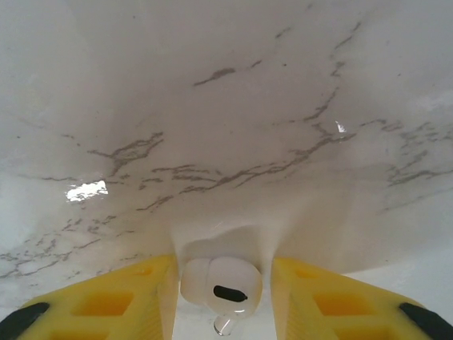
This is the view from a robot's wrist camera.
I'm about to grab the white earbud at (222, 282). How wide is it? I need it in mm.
21

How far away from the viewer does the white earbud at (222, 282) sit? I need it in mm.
81

